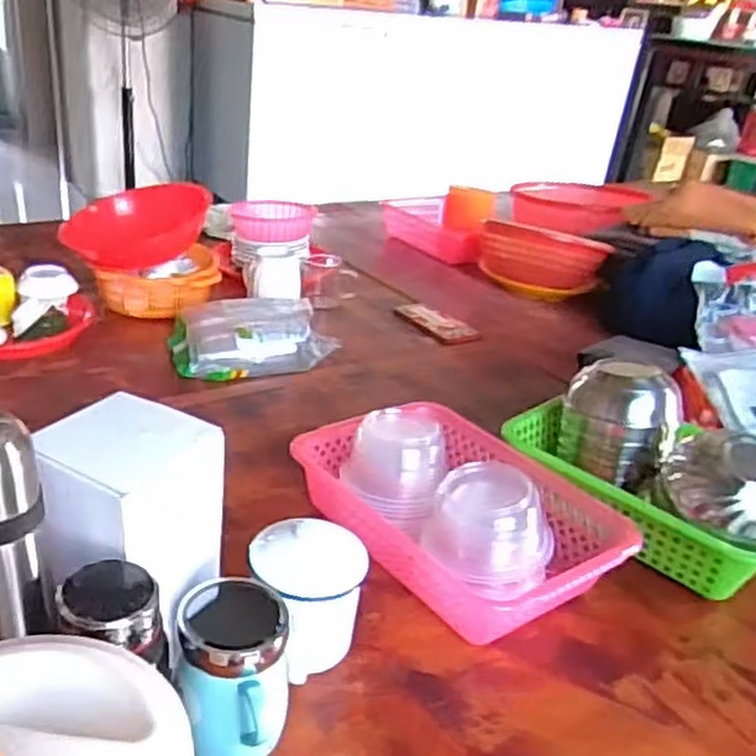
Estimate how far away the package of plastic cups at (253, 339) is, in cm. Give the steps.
Opposite edges: (171, 362), (337, 342)
Actual span ≈ 25.4 cm
Span in pixels = √((337 − 171)² + (362 − 342)²) = 167 px
Focal length ≈ 770 px
Distance = focal length × actual span / span in pixels = 770 × 25.4 / 167 = 117.1 cm
